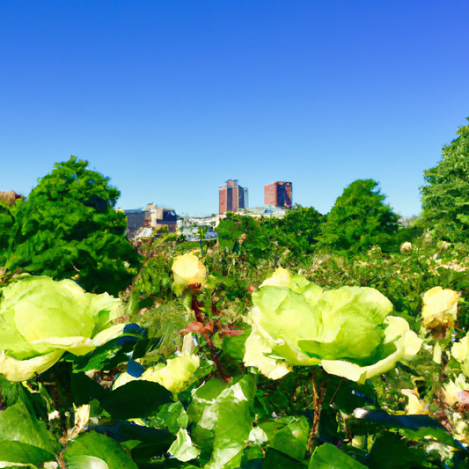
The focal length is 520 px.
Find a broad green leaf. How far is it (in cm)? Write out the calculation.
Pixel: (410, 425)
Opposite edges: (354, 412), (460, 443)
Span in pixels = sqrt((460 - 354)^2 + (443 - 412)^2) = 110 px
Physical span ≈ 7.3 cm
Depth = focal length * physical span / span in pixels = 520 * 7.3 / 110 = 34.5 cm
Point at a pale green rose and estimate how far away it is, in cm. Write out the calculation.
Pixel: (325, 329)
Opposite edges: (249, 320), (421, 341)
Span in pixels = sqrt((421 - 249)^2 + (341 - 320)^2) = 173 px
Physical span ≈ 11.4 cm
Depth = focal length * physical span / span in pixels = 520 * 11.4 / 173 = 34.3 cm
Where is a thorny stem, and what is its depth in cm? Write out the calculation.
Pixel: (208, 339)
Opposite edges: (192, 296), (226, 381)
Span in pixels = sqrt((226 - 192)^2 + (381 - 296)^2) = 92 px
Physical span ≈ 7.7 cm
Depth = focal length * physical span / span in pixels = 520 * 7.7 / 92 = 43.5 cm
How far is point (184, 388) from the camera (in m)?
0.41
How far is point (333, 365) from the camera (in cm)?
32.6
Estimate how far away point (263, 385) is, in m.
0.38
